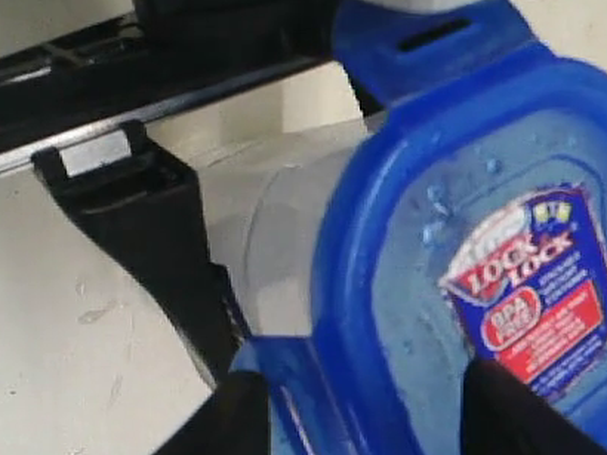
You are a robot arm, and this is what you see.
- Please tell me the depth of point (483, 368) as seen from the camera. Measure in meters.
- approx. 0.109 m
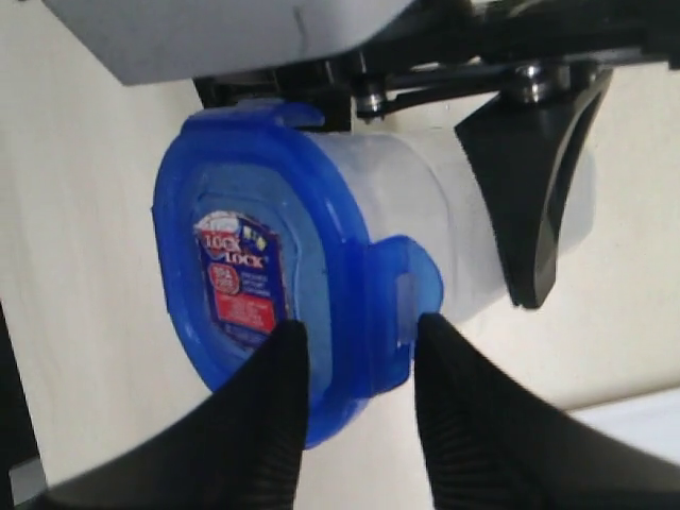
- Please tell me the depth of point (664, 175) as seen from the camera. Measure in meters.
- approx. 0.263 m
